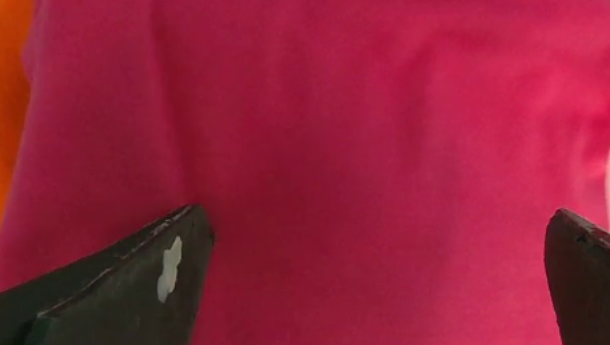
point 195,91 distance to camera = 16 cm
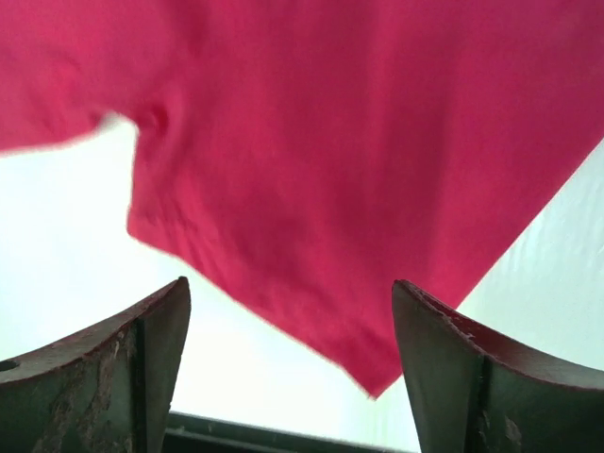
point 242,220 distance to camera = 19 cm
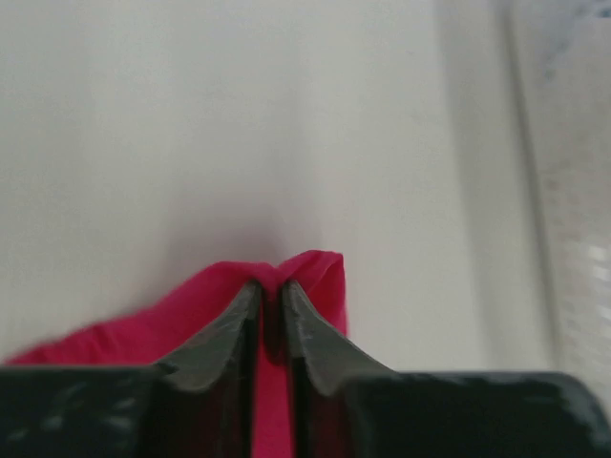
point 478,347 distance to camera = 25 cm
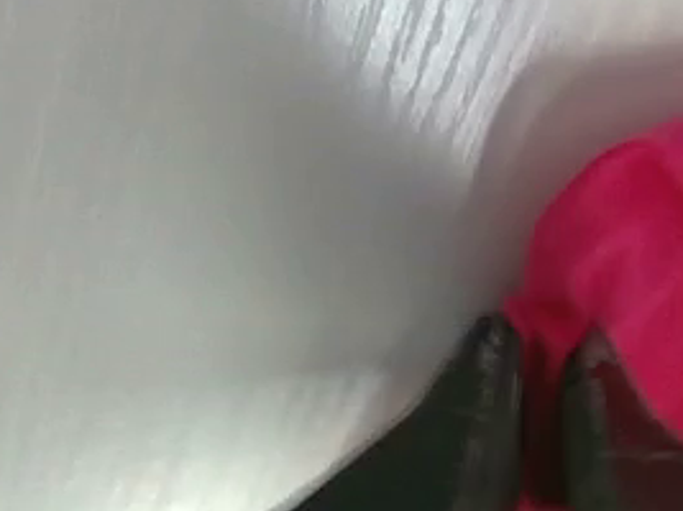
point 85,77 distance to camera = 12 cm
